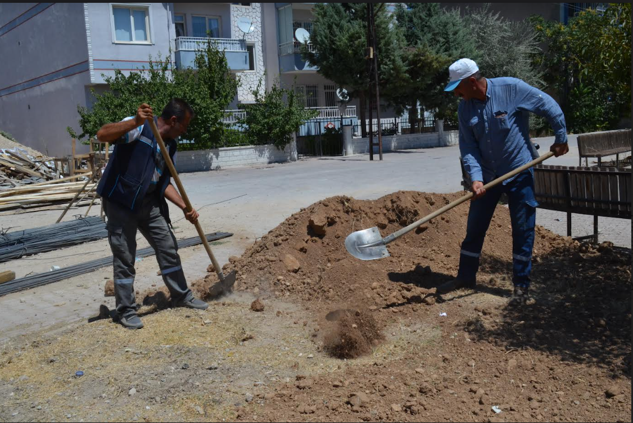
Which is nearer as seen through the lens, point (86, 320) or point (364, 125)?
point (86, 320)

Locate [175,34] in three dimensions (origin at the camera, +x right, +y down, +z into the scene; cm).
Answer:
(-662, -827, 2602)

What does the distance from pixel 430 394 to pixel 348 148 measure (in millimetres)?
22949

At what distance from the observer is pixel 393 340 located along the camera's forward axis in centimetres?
424

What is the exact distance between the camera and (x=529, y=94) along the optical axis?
183 inches

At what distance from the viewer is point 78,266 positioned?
287 inches

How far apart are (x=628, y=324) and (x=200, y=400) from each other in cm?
313

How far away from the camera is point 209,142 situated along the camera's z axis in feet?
69.5

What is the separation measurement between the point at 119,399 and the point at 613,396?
114 inches

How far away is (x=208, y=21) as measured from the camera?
28.0 m

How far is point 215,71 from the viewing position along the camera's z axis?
20.5 metres

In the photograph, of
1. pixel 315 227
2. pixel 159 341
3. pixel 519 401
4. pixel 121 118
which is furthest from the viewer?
pixel 121 118

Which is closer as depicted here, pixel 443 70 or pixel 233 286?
pixel 233 286

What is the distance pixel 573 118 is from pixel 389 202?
29.9 meters

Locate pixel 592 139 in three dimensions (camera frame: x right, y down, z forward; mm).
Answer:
(6485, -1695, 13047)

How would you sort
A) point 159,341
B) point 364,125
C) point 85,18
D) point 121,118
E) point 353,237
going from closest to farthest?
point 159,341, point 353,237, point 121,118, point 85,18, point 364,125

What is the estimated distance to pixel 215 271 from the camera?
6.27 meters

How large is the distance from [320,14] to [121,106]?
434 inches

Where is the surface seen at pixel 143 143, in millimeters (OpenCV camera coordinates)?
(-1418, -560, 4559)

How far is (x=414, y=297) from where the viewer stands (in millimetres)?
4887

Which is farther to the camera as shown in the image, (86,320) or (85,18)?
(85,18)

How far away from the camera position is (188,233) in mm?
9172

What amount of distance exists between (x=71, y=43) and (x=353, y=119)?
14038mm
